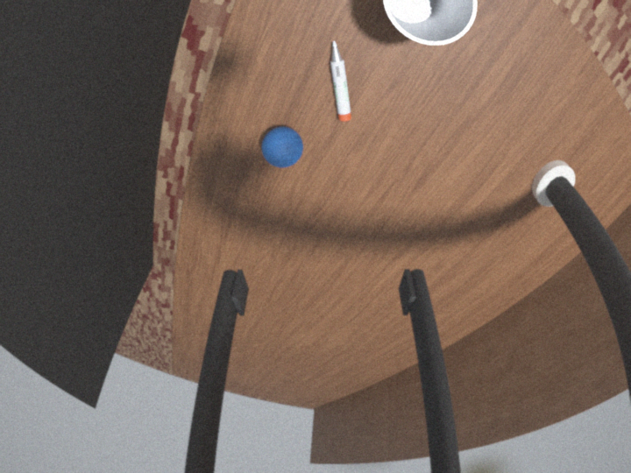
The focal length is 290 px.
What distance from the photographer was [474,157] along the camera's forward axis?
0.398 meters

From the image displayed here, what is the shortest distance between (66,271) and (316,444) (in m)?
1.471

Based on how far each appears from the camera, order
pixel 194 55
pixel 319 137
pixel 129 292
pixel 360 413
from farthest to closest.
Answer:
pixel 129 292 → pixel 360 413 → pixel 194 55 → pixel 319 137

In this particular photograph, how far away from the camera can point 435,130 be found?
378mm

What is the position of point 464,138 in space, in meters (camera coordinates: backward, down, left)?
(-0.380, -0.144, -0.220)

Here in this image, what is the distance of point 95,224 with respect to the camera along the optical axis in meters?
0.770

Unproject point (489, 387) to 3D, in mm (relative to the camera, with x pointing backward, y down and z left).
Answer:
(-641, 417, -480)

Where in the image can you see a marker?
(340, 85)

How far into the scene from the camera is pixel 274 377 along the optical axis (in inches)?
46.02

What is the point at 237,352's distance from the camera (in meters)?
0.988

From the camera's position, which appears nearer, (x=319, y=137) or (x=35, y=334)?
(x=319, y=137)

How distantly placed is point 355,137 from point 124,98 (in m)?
0.702

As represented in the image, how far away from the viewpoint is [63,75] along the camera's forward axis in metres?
0.366

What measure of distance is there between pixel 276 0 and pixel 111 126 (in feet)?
2.152

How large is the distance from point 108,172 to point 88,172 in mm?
120

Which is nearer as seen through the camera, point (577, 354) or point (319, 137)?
point (319, 137)

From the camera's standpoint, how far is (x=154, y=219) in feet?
4.667

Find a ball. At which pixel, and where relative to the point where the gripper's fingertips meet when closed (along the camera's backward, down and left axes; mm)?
(282, 147), offset (-232, -131, 45)

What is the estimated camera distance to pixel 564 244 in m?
0.508
